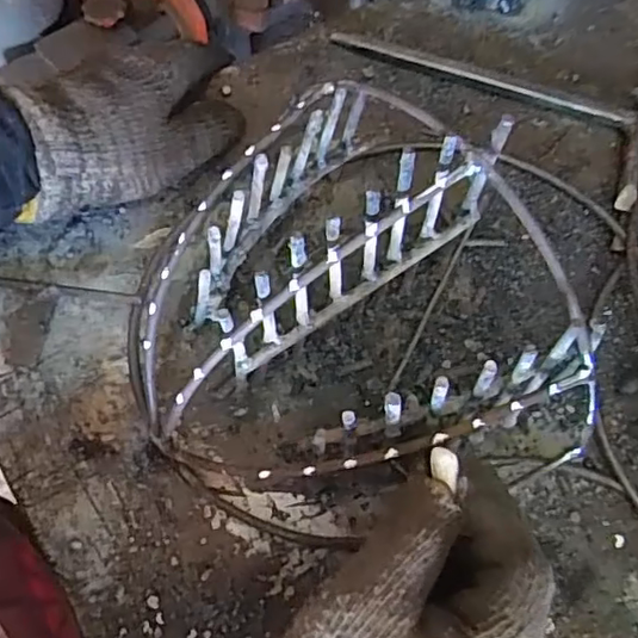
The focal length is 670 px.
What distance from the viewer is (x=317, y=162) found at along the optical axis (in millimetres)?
374

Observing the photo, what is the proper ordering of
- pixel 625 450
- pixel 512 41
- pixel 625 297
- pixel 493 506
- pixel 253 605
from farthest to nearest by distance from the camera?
1. pixel 512 41
2. pixel 625 297
3. pixel 625 450
4. pixel 253 605
5. pixel 493 506

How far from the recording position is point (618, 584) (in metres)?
0.33

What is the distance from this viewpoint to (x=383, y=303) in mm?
390

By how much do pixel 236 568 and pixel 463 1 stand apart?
0.42 m

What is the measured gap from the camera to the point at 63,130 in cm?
34.7

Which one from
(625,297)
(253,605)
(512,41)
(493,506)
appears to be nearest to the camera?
(493,506)

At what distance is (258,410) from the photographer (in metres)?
0.36

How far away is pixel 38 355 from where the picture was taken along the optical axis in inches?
14.17

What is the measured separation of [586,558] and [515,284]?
15.6cm

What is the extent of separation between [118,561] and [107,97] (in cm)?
24.0

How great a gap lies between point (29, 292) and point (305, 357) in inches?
6.16

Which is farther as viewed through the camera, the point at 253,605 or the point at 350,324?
the point at 350,324

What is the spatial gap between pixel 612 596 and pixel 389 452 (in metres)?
0.15

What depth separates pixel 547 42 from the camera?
486 mm

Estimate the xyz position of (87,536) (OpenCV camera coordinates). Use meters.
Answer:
(-0.111, 0.105, 0.322)

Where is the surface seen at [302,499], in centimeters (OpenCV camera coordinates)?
(-0.9, 9.2, 34.3)

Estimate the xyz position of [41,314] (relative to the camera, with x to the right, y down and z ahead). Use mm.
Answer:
(-152, -3, 369)

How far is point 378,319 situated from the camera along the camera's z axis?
387 millimetres

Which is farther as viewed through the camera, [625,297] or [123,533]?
[625,297]

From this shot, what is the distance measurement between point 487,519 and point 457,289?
0.563ft

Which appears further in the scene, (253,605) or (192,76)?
(192,76)

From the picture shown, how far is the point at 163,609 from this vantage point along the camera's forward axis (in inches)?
12.27
